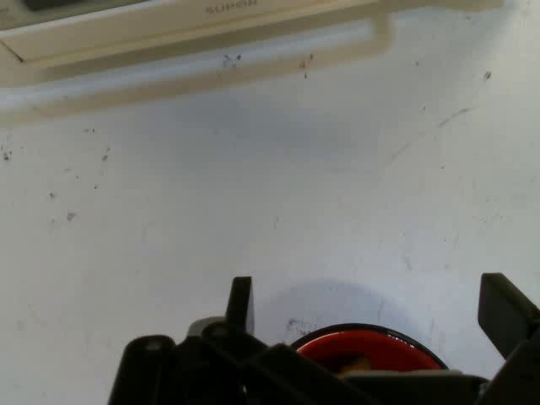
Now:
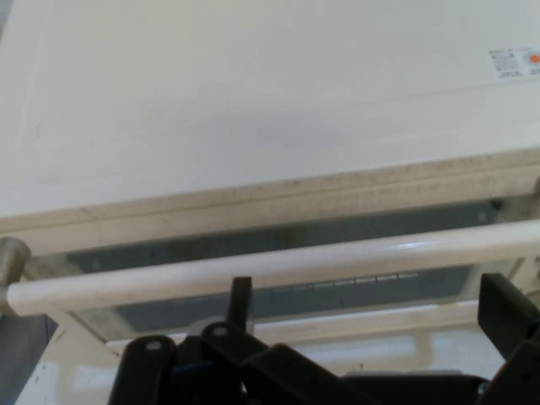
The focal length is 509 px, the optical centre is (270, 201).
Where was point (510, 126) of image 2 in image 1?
out of view
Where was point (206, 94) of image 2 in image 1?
out of view
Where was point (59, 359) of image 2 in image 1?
out of view
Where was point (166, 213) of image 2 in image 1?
out of view
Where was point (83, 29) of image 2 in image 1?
out of view
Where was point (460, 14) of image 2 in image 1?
out of view
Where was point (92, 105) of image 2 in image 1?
out of view
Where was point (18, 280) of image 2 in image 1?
out of view
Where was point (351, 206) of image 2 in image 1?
out of view
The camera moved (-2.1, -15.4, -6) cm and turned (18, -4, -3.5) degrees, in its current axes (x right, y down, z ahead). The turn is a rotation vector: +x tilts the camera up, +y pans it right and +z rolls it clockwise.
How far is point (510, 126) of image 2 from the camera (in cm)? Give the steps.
Match in image 1: out of view, so can't triangulate
Depth ≈ 33.1 cm
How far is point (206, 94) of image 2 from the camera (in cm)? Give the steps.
Match in image 1: out of view, so can't triangulate
Depth ≈ 37.1 cm
